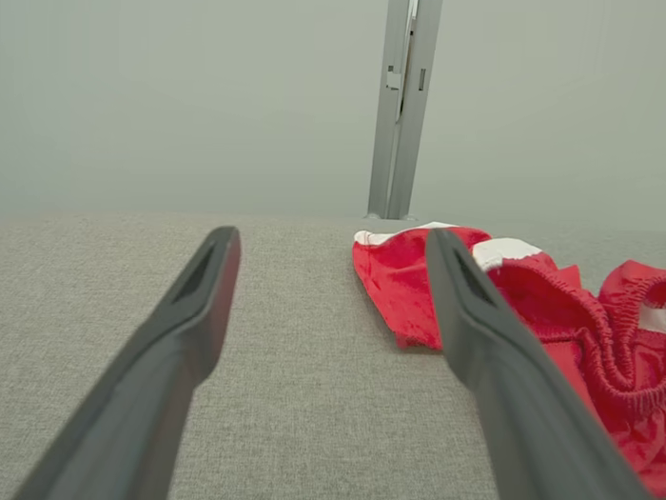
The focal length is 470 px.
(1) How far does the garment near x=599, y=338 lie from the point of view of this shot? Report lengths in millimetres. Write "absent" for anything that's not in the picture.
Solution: Maybe 266 mm.
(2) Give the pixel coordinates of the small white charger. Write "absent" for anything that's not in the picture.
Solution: absent
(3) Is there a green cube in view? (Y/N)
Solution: N
